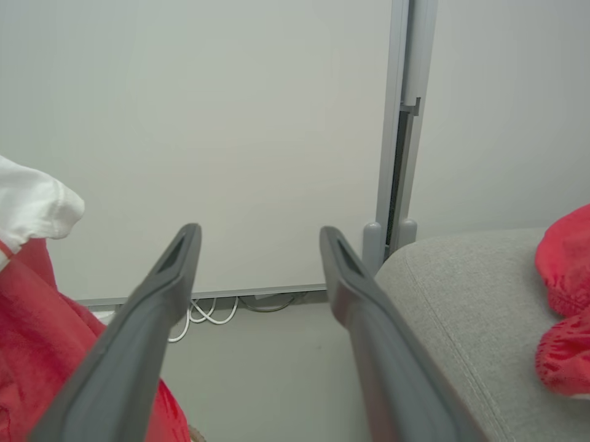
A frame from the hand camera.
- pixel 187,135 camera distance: 22.3 in.
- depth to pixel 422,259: 15.7 in.
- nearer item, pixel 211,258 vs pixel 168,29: Pixel 168,29.
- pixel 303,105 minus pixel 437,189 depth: -4.4 in.
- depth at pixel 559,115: 24.5 in.
